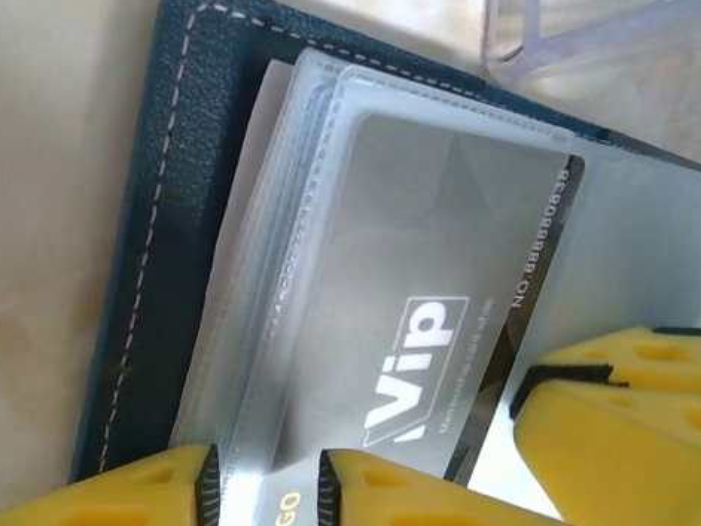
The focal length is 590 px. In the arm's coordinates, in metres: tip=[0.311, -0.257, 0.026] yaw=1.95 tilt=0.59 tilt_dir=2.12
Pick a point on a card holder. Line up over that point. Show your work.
Card holder: pixel (140, 197)
Spot straight below the gripper: (270, 475)
Error right in the picture ≈ -0.017 m
Error up in the picture ≈ 0.047 m
Picture right, in the arm's axes = (cos(yaw), sin(yaw)) = (cos(1.95), sin(1.95)) = (-0.370, 0.929)
Picture up, in the arm's axes = (-sin(yaw), cos(yaw)) = (-0.929, -0.370)
Move = error right * picture right + error up * picture up = -0.017 * (-0.370, 0.929) + 0.047 * (-0.929, -0.370) = (-0.037, -0.033) m
New position = tip + move = (0.311, -0.257) + (-0.037, -0.033) = (0.274, -0.290) m
Distance to move = sqrt((-0.037)^2 + (-0.033)^2) = 0.050 m
Lined up to begin with (within 0.02 m)? 0.050 >= 0.02, so no
